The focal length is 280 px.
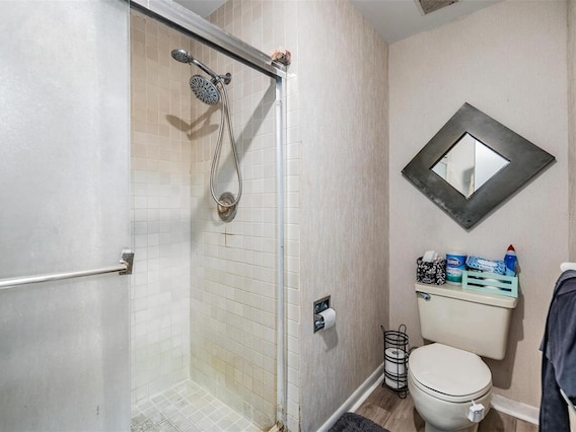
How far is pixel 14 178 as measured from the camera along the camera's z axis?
2.05 feet

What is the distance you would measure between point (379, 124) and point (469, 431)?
182 centimetres

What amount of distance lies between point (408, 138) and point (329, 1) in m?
1.01

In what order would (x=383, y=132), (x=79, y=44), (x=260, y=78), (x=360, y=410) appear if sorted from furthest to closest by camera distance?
(x=383, y=132), (x=360, y=410), (x=260, y=78), (x=79, y=44)

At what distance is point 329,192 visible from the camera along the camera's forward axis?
1506mm

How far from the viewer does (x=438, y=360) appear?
1512 millimetres

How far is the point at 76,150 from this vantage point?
28.4 inches

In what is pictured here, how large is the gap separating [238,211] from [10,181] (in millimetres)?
1030

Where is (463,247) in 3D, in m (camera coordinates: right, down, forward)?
(1.10, 0.20, 1.83)

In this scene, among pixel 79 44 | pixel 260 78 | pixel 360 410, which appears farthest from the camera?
pixel 360 410

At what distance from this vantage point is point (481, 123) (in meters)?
1.77

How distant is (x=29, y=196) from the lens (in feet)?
2.13

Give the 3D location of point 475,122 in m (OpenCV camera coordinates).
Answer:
(1.14, -0.57, 1.78)

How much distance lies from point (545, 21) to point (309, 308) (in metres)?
1.98

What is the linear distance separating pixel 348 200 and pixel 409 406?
4.25 ft

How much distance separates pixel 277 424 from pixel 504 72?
2.31 meters

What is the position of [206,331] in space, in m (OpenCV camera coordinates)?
(-0.53, 0.74, 1.80)

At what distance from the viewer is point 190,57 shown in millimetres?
1344

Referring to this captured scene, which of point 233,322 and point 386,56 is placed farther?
point 386,56

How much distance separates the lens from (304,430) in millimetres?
1358

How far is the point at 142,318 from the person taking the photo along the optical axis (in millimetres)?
1700

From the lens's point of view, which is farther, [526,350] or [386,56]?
[386,56]

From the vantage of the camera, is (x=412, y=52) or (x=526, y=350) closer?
(x=526, y=350)
